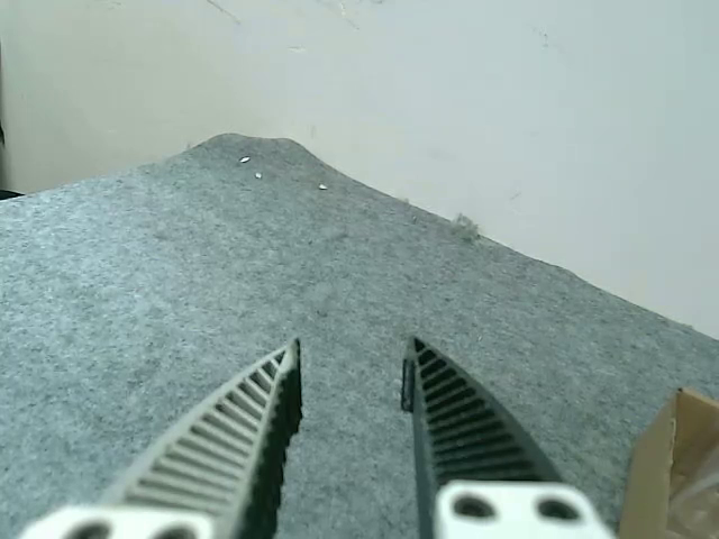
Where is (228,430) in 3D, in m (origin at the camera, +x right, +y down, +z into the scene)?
(-0.024, 0.029, 0.097)

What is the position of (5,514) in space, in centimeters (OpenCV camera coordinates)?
(-14.7, 9.9, 21.0)

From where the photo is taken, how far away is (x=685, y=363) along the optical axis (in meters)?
0.357

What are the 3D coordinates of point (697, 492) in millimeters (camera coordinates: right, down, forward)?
(162, 102, 240)

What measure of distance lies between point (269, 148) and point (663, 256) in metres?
0.398

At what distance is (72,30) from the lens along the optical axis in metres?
0.728

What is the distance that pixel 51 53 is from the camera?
2.535 feet

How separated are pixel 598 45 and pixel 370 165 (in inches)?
9.23

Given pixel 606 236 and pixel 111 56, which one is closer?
pixel 606 236

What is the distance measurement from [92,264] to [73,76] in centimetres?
56.5

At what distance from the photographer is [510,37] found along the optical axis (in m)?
0.435

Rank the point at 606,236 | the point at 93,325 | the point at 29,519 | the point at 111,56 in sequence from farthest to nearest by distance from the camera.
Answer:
the point at 111,56 > the point at 606,236 > the point at 93,325 > the point at 29,519

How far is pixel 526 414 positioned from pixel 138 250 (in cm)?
28.2

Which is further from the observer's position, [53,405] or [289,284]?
[289,284]

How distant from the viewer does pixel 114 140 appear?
2.572 feet

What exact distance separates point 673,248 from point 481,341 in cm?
21.2

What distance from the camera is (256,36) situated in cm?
57.4

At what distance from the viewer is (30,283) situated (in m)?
0.332

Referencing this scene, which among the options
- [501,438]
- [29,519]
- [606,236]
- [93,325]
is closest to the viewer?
[501,438]

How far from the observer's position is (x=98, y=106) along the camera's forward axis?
0.769 metres

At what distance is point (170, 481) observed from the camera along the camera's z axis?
8.5 cm

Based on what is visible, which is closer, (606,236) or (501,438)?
(501,438)

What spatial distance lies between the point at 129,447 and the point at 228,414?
0.173 m
